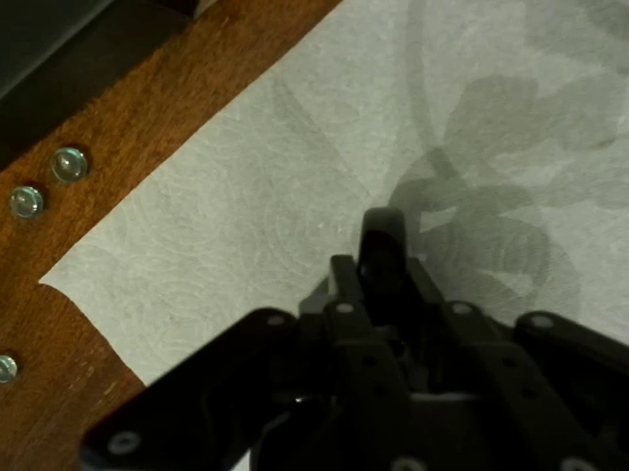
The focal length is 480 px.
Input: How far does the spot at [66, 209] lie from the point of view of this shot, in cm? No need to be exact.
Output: 25 cm.
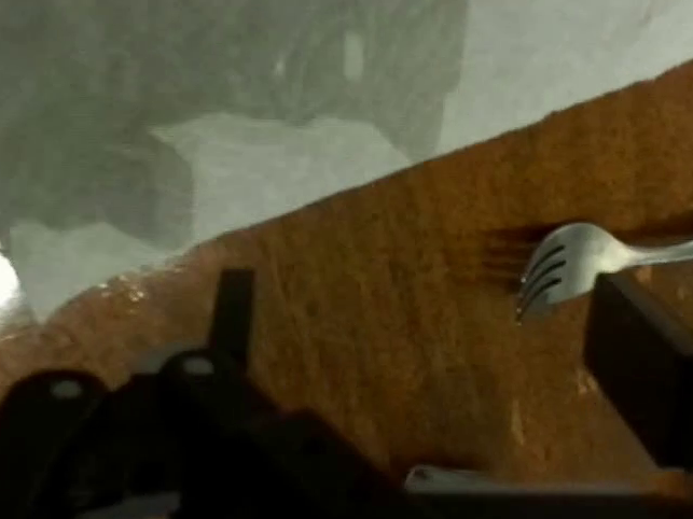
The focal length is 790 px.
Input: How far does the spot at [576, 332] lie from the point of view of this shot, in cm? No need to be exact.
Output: 27 cm.
